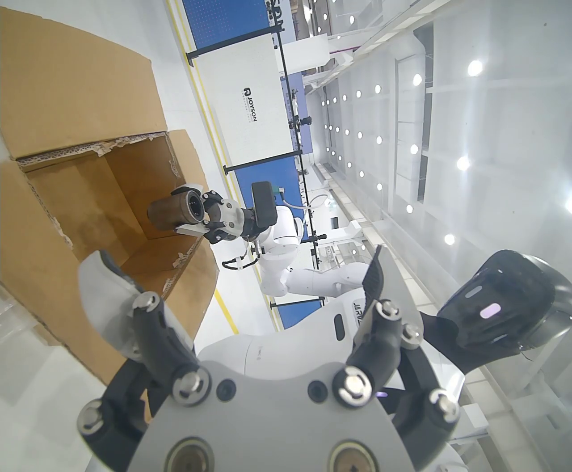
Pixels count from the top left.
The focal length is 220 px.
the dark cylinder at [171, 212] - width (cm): 5
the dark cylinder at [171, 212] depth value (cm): 32
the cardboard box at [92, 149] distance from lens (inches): 10
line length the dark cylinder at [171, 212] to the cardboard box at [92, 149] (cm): 12
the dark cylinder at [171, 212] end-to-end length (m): 0.08
